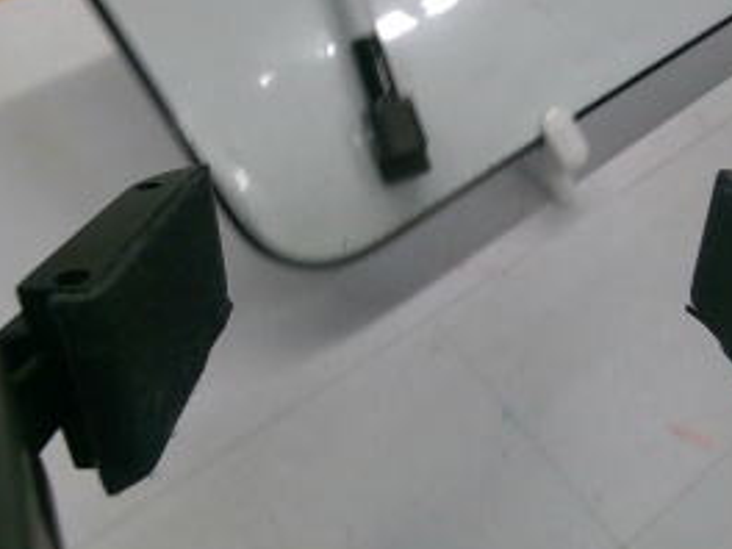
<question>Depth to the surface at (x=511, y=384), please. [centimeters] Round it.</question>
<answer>20 centimeters</answer>
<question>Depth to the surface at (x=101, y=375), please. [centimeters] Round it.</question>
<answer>7 centimeters</answer>
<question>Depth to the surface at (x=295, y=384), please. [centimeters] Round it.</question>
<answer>21 centimeters</answer>
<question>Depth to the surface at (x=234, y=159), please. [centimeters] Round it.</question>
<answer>18 centimeters</answer>
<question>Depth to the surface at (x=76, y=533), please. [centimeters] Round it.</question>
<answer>19 centimeters</answer>
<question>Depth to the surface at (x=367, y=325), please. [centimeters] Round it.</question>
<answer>21 centimeters</answer>
